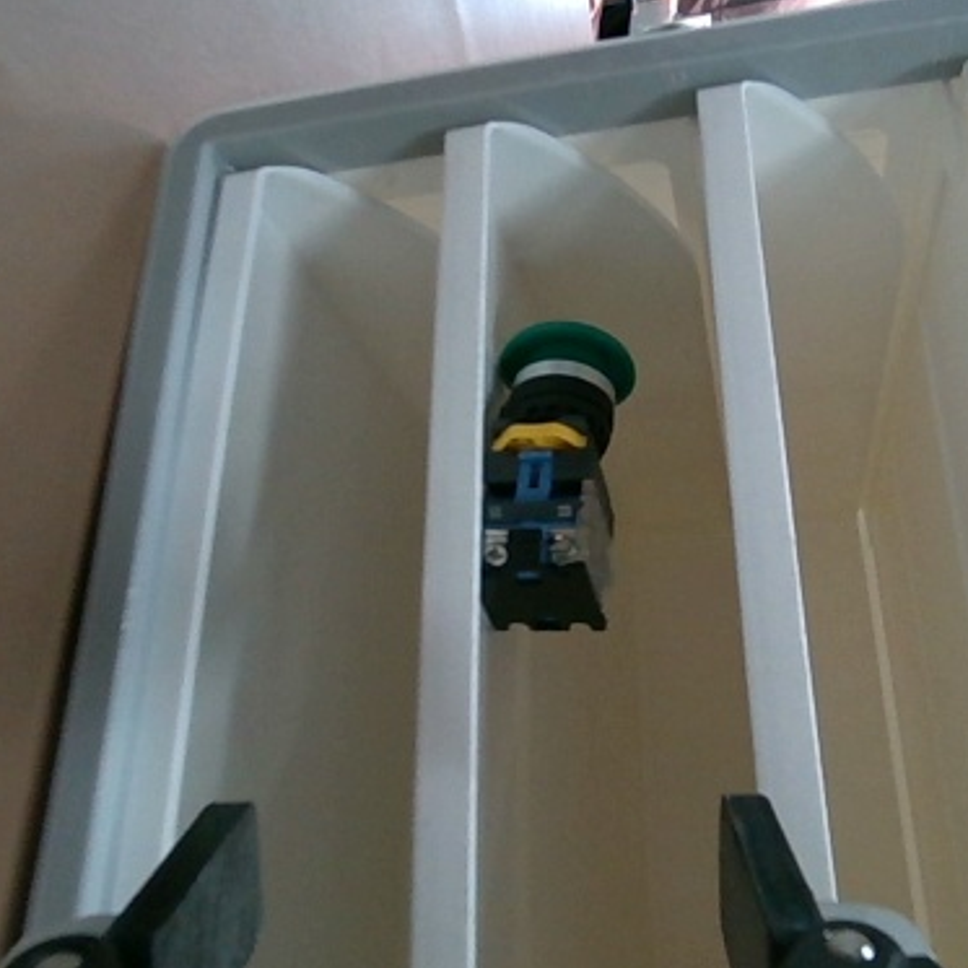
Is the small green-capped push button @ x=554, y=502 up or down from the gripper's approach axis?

up

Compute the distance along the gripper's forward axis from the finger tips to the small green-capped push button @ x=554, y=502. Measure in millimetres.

73

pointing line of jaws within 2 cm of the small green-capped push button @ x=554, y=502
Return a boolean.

False

